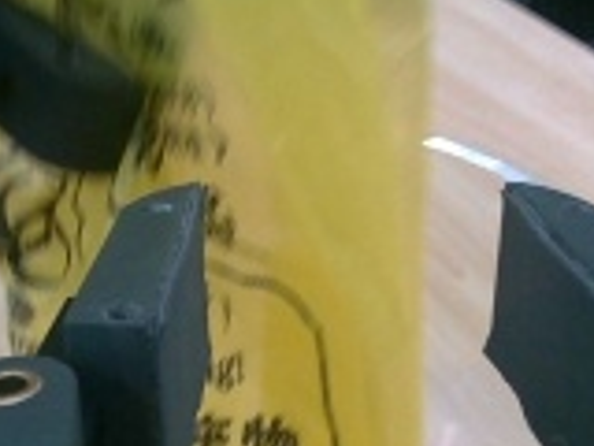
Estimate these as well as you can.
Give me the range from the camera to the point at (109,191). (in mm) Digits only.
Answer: 138
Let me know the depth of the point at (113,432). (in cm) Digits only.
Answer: 7.3
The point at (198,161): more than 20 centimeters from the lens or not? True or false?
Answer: false
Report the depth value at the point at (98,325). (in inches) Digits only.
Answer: 2.7
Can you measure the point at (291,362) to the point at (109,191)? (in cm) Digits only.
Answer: 4.3
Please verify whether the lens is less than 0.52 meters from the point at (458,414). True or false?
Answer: true
